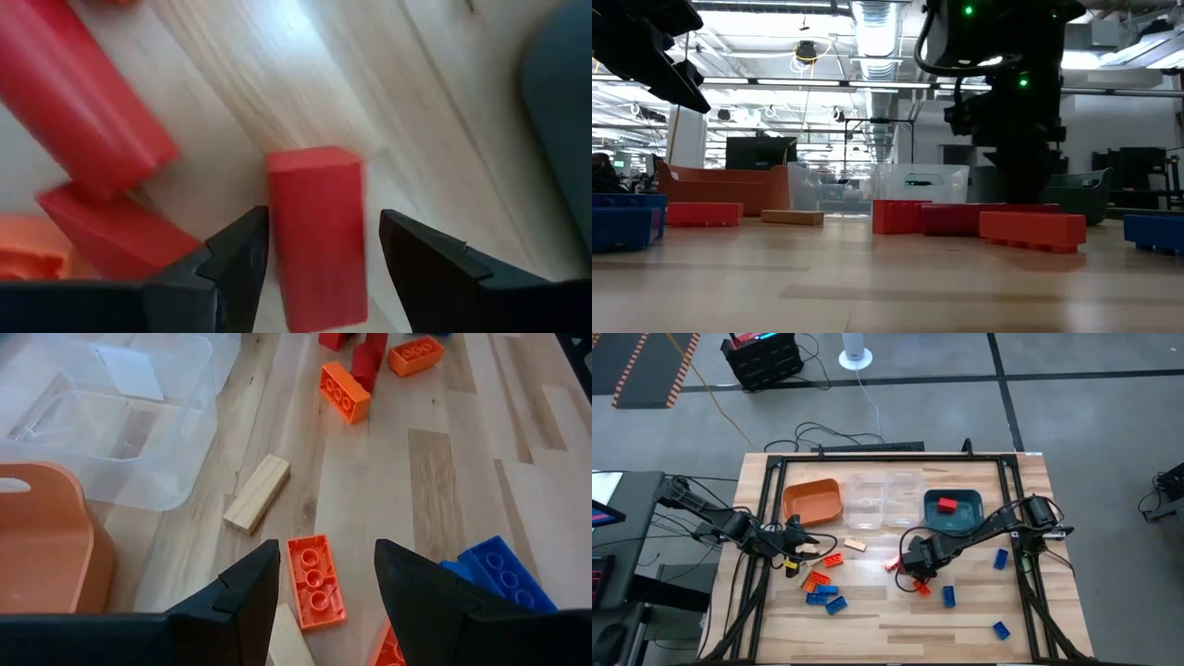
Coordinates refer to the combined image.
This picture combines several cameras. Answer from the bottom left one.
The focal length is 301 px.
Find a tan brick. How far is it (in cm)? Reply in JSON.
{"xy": [257, 492], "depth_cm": 26.0}
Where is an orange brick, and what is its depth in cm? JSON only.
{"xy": [314, 582], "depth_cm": 22.3}
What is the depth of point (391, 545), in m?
0.099
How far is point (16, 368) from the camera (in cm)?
33.5
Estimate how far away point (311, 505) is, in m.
0.272
